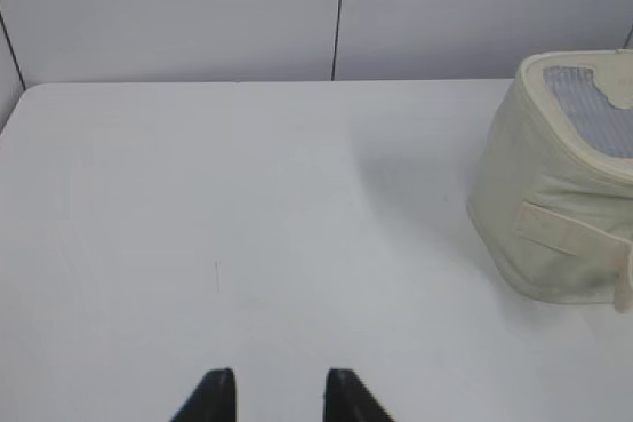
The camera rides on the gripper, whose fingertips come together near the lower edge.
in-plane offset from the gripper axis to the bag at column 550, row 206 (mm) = 206 to the right, then 44 down
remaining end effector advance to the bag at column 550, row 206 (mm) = 306
